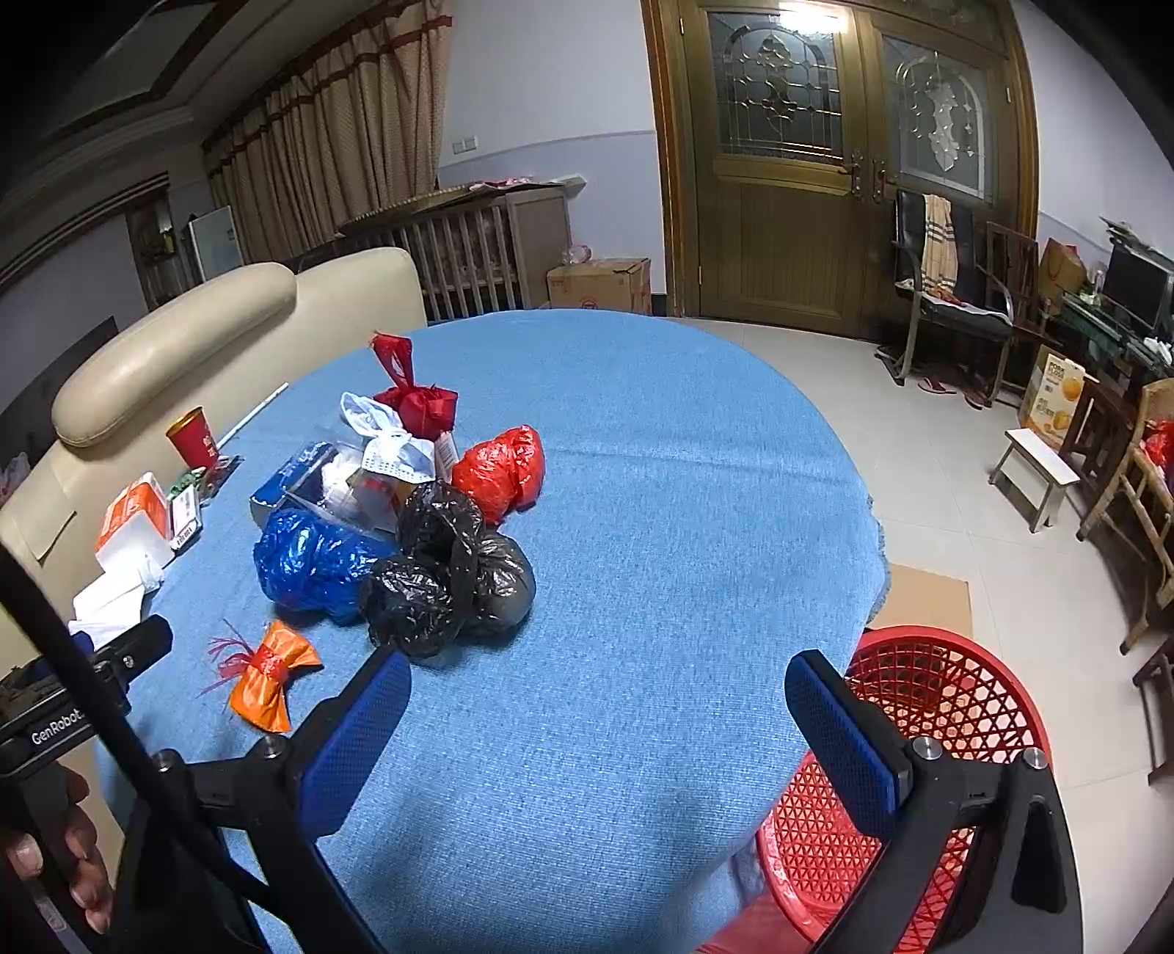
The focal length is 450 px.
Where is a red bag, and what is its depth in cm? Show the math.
Position in the image: (503, 470)
Opposite edges: (485, 441), (524, 510)
Apparent size = sqrt((524 - 485)^2 + (510 - 441)^2) = 79 px
Actual size: about 5.6 cm
Distance = focal length * actual size / apparent size = 450 * 5.6 / 79 = 31.9 cm
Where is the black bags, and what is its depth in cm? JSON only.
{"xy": [448, 566], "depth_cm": 21.6}
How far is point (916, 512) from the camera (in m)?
1.100
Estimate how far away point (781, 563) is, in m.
0.259
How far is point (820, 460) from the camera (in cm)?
33.5
